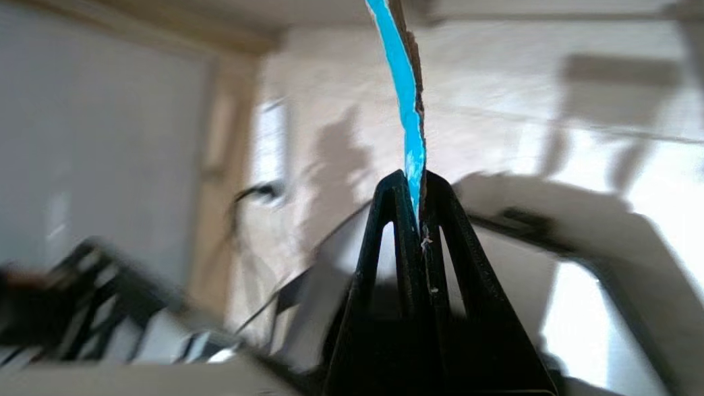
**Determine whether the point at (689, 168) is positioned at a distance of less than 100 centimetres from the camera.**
yes

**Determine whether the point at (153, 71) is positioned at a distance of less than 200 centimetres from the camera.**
yes

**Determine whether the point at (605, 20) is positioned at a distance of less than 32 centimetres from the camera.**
no

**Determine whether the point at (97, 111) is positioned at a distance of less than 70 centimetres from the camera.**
no

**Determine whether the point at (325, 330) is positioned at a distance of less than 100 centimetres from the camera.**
yes

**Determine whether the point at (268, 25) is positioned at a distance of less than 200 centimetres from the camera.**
yes

